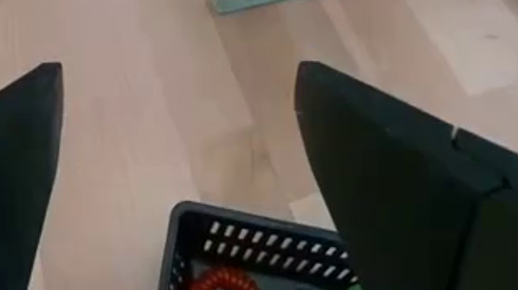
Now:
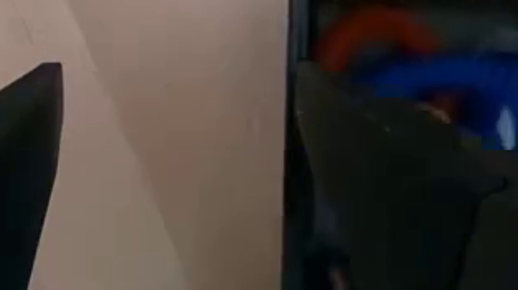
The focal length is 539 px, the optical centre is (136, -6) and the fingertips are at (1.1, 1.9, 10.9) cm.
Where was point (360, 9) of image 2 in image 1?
[218, 266]
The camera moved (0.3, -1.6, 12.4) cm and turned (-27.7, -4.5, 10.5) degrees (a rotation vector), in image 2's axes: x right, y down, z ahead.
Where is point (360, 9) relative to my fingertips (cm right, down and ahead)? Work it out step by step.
Match in image 1: (218, 266)
Lens distortion: small
With the camera's turn undone = (218, 266) rotated by (27.7, 4.5, -10.5) degrees = (273, -33)
Shift in x = 273 - 360 = -87 px
Pixels from centre = 273 - 136 = 137 px
Depth = (focal length * move right - pixels from centre * move ahead) / shift = (539 * 0.3 - 137 * 12.4) / (-87) = (161.7 - 1698.8) / (-87) = -1537.1 / (-87) = 17.7 cm
Right of the camera = (x - centre x) * depth / focal length = (360 - 136) * 17.7 / 539 = 7.4 cm
Down from the camera = (y - centre y) * depth / focal length = (9 - (-6)) * 17.7 / 539 = 0.5 cm
From the fingertips = (right, down, depth) - fingertips = (7.4, 0.5, 17.7) - (1.1, 1.9, 10.9) = (6.3, -1.4, 6.8) cm
Between the fingers? no
